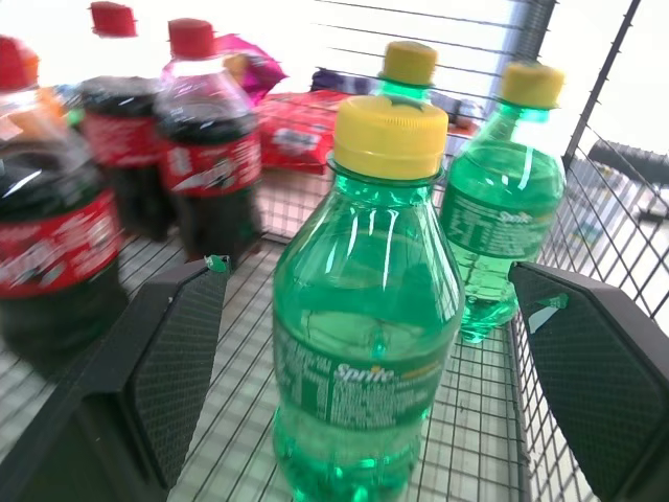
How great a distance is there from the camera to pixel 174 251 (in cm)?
32.8

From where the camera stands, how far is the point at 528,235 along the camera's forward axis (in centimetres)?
21.9

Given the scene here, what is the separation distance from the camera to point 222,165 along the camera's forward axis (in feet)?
0.839

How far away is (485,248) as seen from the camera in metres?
0.224

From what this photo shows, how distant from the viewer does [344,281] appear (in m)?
0.116

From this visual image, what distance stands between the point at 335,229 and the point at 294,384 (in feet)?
0.170

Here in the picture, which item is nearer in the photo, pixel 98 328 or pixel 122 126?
pixel 98 328

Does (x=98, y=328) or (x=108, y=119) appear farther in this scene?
(x=108, y=119)

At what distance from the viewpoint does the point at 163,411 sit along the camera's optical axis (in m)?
0.066

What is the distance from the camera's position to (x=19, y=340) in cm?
18.9

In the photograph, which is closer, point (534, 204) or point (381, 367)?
point (381, 367)

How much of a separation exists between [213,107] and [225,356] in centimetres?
14.9

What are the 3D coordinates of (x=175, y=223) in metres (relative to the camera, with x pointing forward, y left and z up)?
(0.327, 0.123, 0.021)

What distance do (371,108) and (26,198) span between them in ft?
0.488

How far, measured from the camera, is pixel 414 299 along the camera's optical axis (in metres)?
0.116

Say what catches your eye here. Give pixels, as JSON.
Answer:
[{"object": "bottle", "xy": [365, 346]}]

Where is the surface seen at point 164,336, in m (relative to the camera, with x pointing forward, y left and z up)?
(0.066, 0.027, -0.014)

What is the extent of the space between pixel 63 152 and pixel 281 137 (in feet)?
0.930
